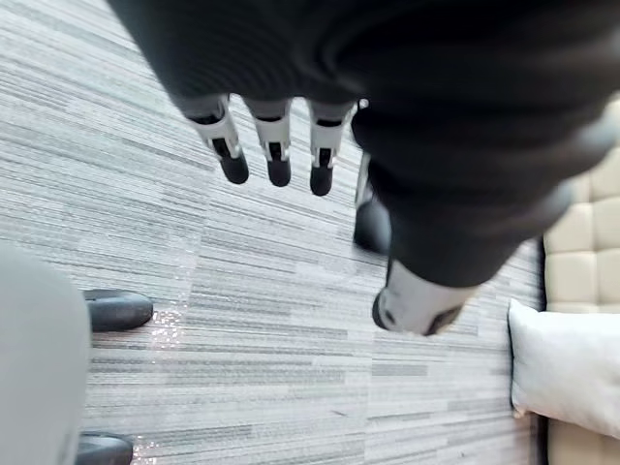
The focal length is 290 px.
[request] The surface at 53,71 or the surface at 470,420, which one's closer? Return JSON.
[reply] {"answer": "surface at 53,71"}
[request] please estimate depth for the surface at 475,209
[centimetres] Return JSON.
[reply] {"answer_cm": 7.6}
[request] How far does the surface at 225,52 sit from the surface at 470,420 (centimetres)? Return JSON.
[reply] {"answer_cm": 112.3}
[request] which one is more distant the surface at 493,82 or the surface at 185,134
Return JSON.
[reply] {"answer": "surface at 185,134"}
